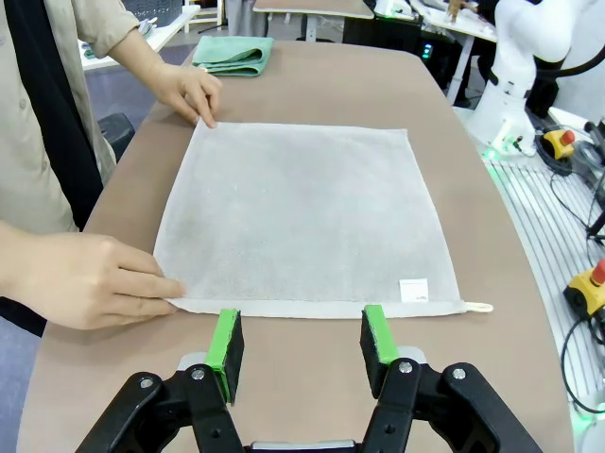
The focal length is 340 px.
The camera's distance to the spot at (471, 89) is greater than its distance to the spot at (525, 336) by 2085 mm.
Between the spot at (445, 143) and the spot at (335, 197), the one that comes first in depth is the spot at (335, 197).
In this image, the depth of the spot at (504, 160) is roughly 761 mm.
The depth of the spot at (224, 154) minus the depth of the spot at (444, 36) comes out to -1207 mm.
